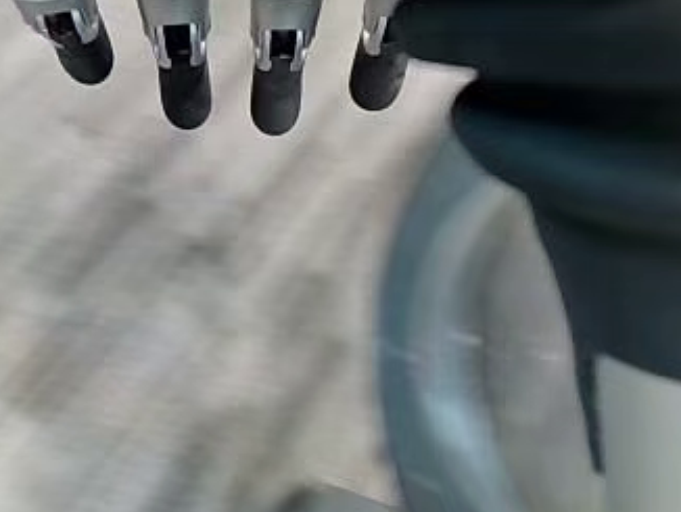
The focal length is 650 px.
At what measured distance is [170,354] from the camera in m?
0.64

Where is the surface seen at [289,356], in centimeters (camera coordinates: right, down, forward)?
(-5.6, 10.7, 70.9)

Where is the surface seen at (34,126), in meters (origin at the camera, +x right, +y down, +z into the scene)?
(-0.290, -0.122, 0.580)

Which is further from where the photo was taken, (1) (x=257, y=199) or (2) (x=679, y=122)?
(1) (x=257, y=199)

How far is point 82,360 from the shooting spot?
0.58 meters

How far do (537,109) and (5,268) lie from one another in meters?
0.58

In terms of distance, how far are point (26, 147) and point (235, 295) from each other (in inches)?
10.09

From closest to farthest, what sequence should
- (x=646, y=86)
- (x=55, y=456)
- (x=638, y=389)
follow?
(x=646, y=86)
(x=638, y=389)
(x=55, y=456)

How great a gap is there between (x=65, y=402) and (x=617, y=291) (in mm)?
584

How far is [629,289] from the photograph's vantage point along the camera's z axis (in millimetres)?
72

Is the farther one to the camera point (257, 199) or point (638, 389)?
point (257, 199)

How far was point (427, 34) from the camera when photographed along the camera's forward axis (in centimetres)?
6.8

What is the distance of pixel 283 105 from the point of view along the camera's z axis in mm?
314

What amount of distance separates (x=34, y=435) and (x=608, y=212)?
0.59 metres

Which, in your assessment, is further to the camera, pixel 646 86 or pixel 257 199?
pixel 257 199

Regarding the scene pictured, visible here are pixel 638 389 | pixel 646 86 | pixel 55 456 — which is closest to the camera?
pixel 646 86

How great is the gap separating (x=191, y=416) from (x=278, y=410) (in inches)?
3.77

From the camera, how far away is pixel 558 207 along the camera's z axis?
0.227ft

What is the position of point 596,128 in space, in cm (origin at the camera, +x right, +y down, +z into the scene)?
(2.3, -1.2, 6.1)

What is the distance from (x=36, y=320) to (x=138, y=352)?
101 mm

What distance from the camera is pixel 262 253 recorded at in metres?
0.71

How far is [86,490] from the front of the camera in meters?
0.57

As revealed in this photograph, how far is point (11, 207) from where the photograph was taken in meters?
0.56
